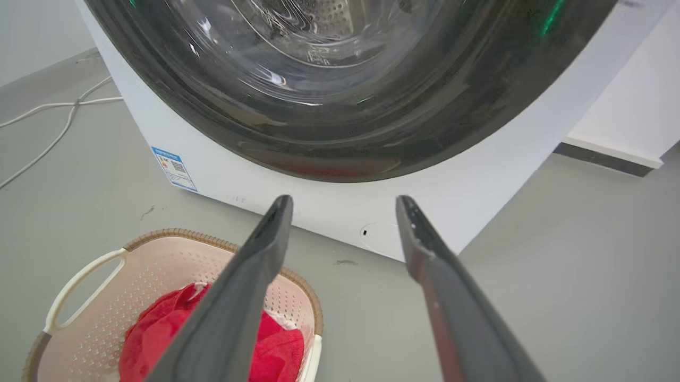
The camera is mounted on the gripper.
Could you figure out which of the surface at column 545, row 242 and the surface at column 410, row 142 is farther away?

the surface at column 545, row 242

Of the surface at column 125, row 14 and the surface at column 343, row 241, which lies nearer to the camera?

the surface at column 125, row 14

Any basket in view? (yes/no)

yes

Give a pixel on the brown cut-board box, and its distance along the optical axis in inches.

not in the image

